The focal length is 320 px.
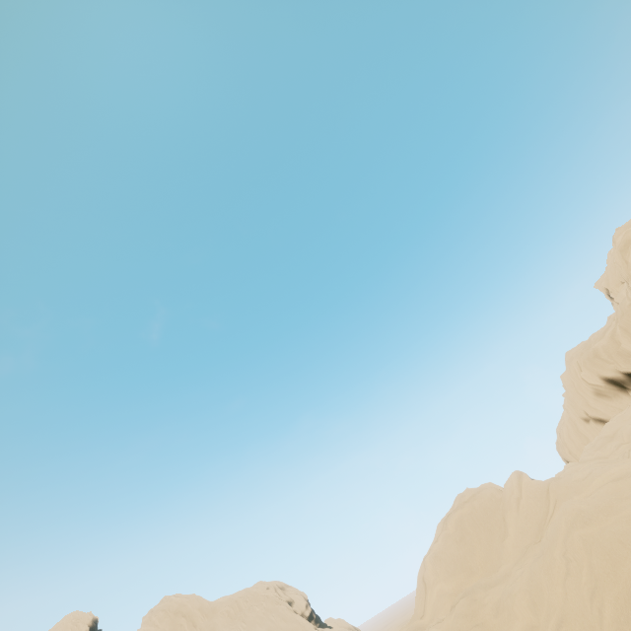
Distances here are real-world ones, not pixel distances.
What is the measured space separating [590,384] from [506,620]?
67.8 feet

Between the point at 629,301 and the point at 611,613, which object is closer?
the point at 611,613

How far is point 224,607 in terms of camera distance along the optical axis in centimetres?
6250

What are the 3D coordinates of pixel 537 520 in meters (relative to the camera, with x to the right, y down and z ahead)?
(10.75, 9.89, 15.25)

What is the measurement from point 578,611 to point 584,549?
6.41 ft

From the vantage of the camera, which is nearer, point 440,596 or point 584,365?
point 440,596

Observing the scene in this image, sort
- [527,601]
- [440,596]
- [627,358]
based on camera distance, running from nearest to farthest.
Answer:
[527,601] < [440,596] < [627,358]

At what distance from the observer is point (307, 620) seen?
186 feet

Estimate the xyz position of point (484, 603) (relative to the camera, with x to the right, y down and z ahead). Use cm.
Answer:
(770, 1313, 1437)

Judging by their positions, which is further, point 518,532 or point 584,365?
point 584,365

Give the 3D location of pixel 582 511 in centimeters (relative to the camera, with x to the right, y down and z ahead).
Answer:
(1022, 750, 1209)

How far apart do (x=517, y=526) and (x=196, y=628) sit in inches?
2923

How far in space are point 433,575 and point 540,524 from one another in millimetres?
7118

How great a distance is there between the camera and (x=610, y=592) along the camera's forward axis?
400 inches

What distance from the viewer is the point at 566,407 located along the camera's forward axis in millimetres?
29625

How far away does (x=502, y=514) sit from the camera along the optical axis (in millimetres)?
16953

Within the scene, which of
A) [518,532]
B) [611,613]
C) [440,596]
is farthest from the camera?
[440,596]

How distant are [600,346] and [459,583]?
20631 mm

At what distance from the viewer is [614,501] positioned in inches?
468

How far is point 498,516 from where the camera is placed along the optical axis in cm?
1727

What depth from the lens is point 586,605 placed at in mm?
10656

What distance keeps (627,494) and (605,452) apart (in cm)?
991

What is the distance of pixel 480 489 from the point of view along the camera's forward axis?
18.8 m
